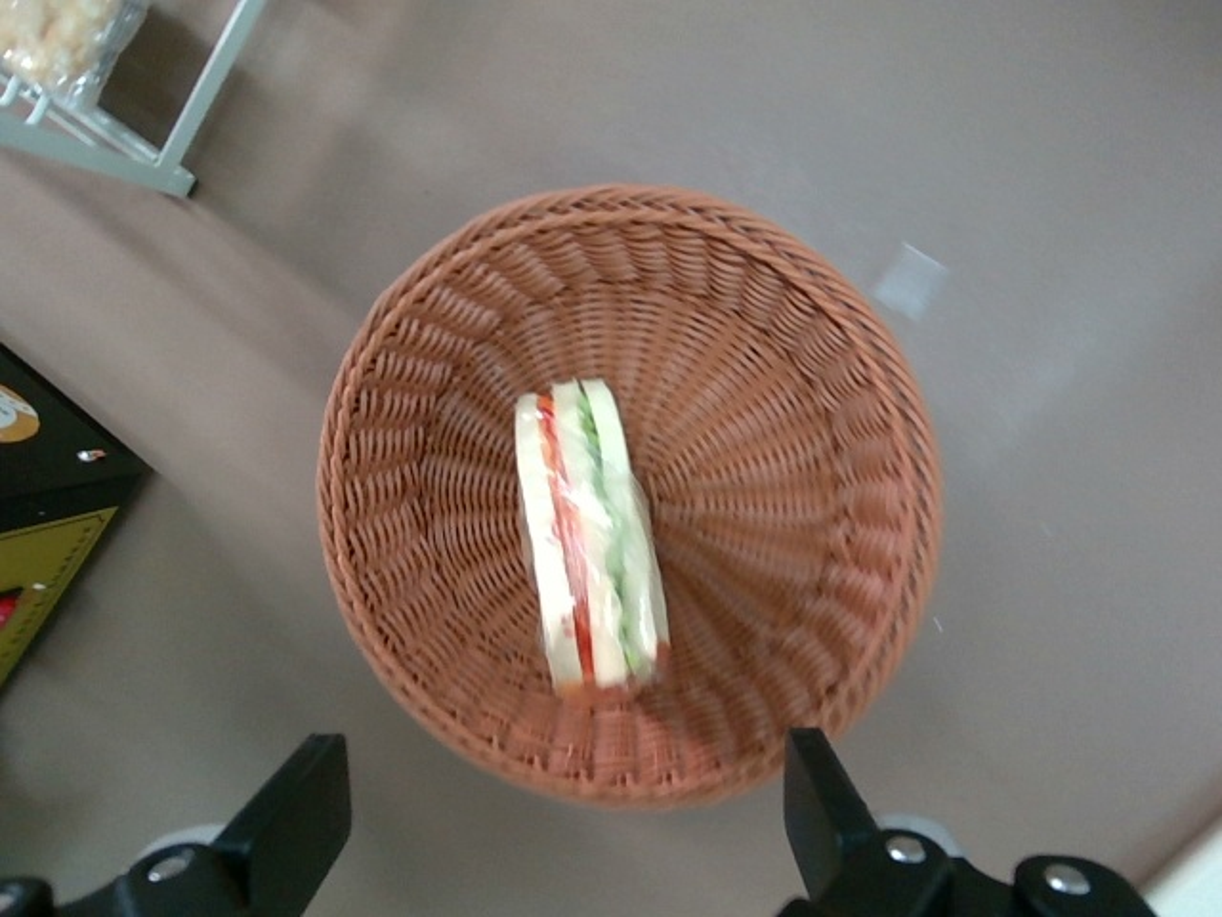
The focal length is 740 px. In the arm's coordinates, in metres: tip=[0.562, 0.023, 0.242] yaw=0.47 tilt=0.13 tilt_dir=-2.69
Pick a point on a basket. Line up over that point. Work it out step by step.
Basket: pixel (770, 400)
Where the gripper would land: (634, 535)
Error right in the picture ≈ 0.061 m
Error up in the picture ≈ 0.051 m
Picture right, in the arm's axes = (cos(yaw), sin(yaw)) = (cos(0.47), sin(0.47)) = (0.892, 0.453)
Picture up, in the arm's axes = (-sin(yaw), cos(yaw)) = (-0.453, 0.892)
Move = error right * picture right + error up * picture up = 0.061 * (0.892, 0.453) + 0.051 * (-0.453, 0.892) = (0.031, 0.073) m
New position = tip + move = (0.562, 0.023) + (0.031, 0.073) = (0.593, 0.096) m
Distance to move = sqrt(0.031^2 + 0.073^2) = 0.079 m
Lined up to begin with (within 0.02 m)? 0.079 >= 0.02, so no
